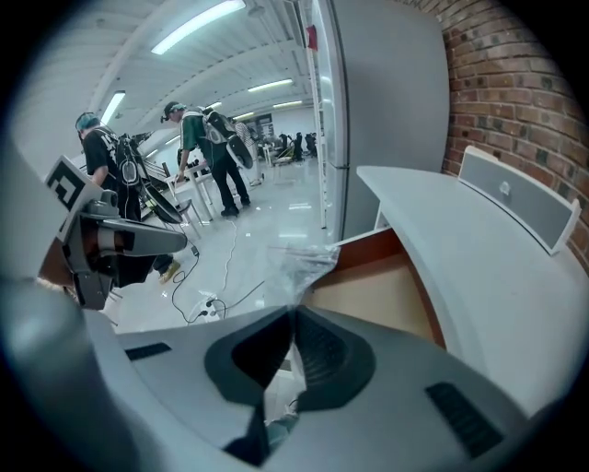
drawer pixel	(386, 285)
